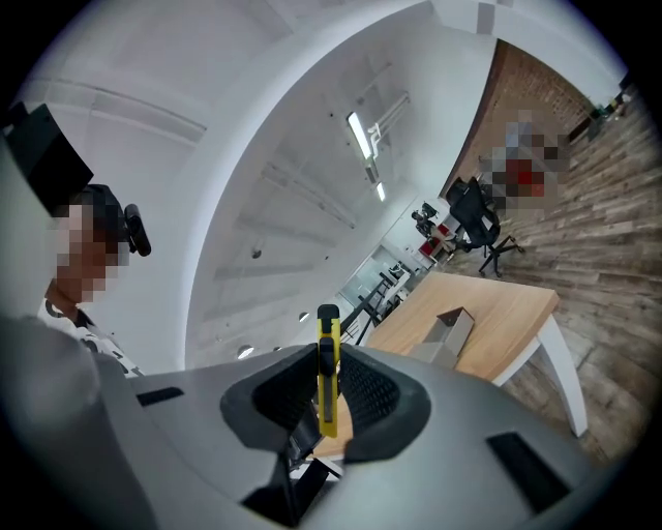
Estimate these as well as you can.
(1) In this picture, how far from the camera is point 218,320 in feet?
Solution: 11.1 feet
(2) Point 284,197 to point 284,239, how far in feet?
Solution: 3.8 feet
(3) Ranking point 226,256 and point 319,185 by distance from the camera, which comes out farther?
Solution: point 319,185
(4) Point 212,328 — depth in feet?
Solution: 10.9 feet
(5) Which is nearest the camera out of point 371,167 and point 284,239?
Solution: point 371,167
(6) Give me the range from the camera to point 284,197. Report lengths in feet.
Solution: 9.5 feet
